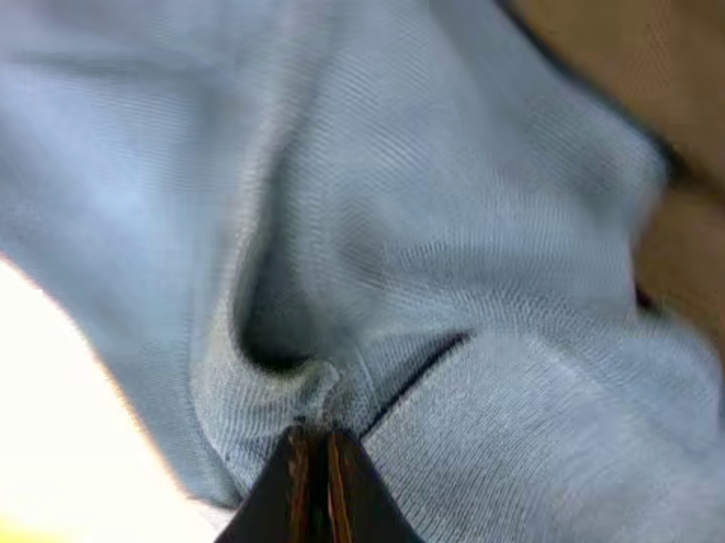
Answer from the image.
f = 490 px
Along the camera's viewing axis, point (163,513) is 19 centimetres out.
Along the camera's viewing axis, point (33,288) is 19 centimetres out.
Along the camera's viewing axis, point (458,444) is 16 centimetres out.
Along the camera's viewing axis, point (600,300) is 17 centimetres out.
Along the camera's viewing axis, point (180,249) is 17 centimetres out.
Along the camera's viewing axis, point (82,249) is 18 centimetres out.
